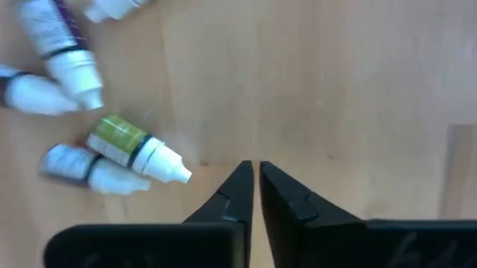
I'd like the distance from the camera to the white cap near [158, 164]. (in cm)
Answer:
approx. 11.5cm
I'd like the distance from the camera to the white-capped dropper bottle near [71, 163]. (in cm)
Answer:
approx. 11.3cm
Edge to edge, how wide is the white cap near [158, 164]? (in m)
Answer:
approx. 0.016m
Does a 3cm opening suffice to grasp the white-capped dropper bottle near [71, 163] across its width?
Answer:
yes
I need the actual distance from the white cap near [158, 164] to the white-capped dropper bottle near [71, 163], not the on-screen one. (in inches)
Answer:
approx. 1.6in
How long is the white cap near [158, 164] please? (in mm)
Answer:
approx. 26mm
